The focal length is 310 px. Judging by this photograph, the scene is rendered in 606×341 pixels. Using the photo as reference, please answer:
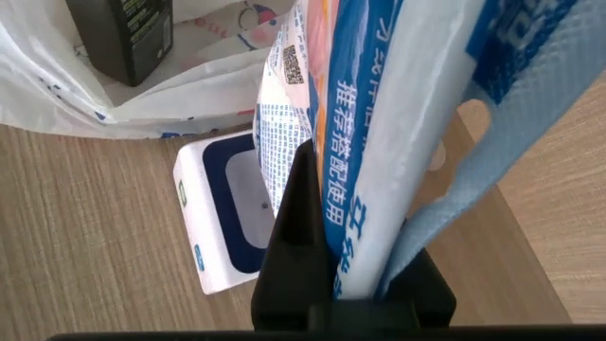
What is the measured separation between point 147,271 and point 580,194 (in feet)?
1.164

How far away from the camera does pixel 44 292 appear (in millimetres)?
177

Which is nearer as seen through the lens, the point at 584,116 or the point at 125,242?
the point at 125,242

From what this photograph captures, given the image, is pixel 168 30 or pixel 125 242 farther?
pixel 168 30

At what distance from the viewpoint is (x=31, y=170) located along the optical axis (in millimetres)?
195

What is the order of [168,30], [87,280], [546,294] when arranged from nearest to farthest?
1. [87,280]
2. [168,30]
3. [546,294]

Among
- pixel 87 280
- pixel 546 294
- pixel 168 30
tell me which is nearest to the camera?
pixel 87 280

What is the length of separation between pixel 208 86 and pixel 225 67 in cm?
1.7

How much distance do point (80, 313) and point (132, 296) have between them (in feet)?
0.090

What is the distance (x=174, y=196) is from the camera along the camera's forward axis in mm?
222

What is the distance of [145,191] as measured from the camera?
0.216 meters

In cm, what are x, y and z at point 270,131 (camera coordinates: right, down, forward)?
(-1.4, -1.8, 14.5)

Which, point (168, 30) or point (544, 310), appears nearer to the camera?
point (168, 30)

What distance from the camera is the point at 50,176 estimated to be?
198mm

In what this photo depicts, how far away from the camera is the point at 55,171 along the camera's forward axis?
20.0cm

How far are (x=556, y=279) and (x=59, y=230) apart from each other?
1.392 feet

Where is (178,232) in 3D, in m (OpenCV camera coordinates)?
(-0.086, 0.044, 0.215)

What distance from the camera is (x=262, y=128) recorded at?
0.149 m

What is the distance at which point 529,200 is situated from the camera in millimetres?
304

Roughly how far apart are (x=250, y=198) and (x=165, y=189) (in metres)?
0.071

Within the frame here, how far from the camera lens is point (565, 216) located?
282 millimetres

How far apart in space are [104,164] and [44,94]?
5.5 centimetres

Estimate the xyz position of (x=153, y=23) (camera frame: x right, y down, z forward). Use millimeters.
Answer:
(-108, -108, 226)
